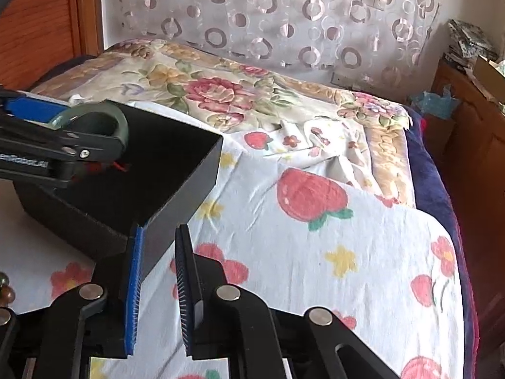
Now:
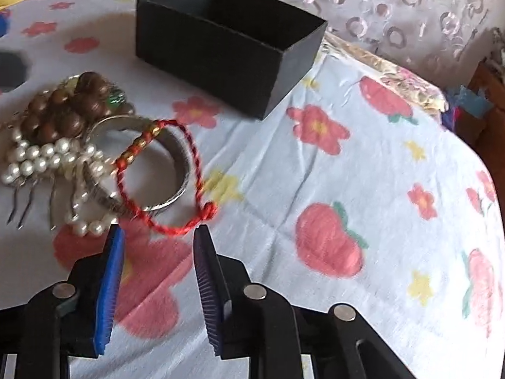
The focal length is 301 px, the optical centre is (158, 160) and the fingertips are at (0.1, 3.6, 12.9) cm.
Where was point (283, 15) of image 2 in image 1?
[183, 136]
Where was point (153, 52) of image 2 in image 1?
[33, 215]
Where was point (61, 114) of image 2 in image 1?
out of view
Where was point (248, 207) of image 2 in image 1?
out of view
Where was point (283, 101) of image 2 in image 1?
[167, 253]
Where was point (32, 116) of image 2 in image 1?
out of view
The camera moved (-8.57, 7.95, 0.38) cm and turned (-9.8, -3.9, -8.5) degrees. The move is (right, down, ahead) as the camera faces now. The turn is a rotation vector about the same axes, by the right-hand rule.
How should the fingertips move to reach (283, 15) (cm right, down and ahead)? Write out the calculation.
Match in image 1: (183, 136)
Lens distortion: too large to triangulate
Depth ≈ 25.3 cm
Right of the camera ≈ 12.2 cm
Down from the camera ≈ -14.3 cm
From the fingertips = (right, down, depth) − fingertips = (12.2, -14.3, 25.3) − (0.1, 3.6, 12.9) = (12.1, -17.9, 12.4) cm
Between the fingers? no
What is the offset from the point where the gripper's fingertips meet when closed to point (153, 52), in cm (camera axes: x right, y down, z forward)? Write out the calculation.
Match in image 1: (33, 215)
Lens distortion: too large to triangulate
Depth ≈ 23.6 cm
Right of the camera ≈ -0.5 cm
Down from the camera ≈ -8.9 cm
From the fingertips = (right, down, depth) − fingertips = (-0.5, -8.9, 23.6) − (0.1, 3.6, 12.9) = (-0.6, -12.5, 10.7) cm
Between the fingers? no
